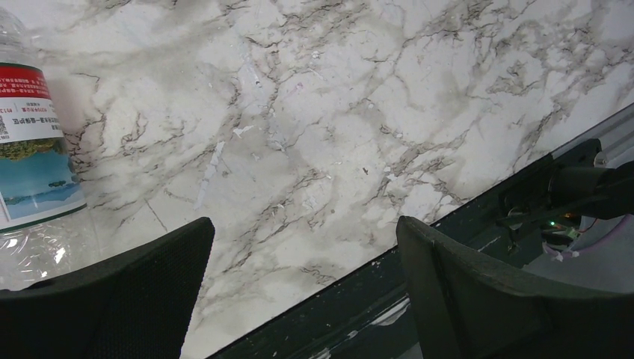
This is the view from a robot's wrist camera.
(1) I want the one farther from the camera, pixel (146, 327) or pixel (182, 144).
A. pixel (182, 144) B. pixel (146, 327)
Solution: A
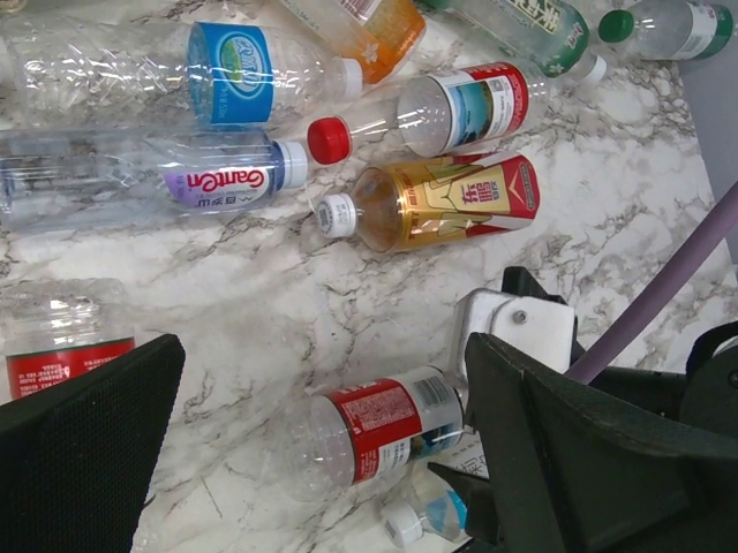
(2) I want the one farther from the camera, pixel (411, 308) or pixel (189, 351).
A. pixel (411, 308) B. pixel (189, 351)
Solution: A
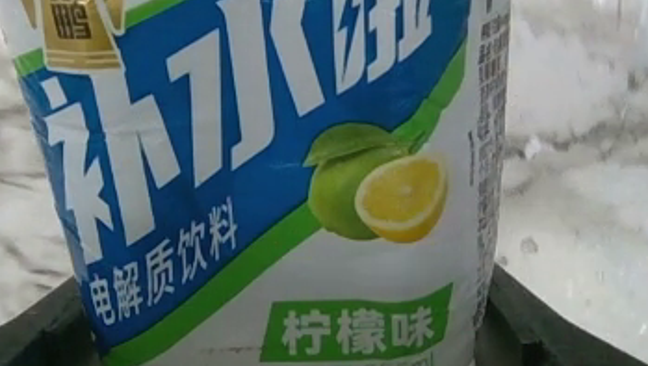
(3) I want the one farther from the camera, pixel (569, 339) or pixel (585, 86).
A. pixel (585, 86) B. pixel (569, 339)
Solution: A
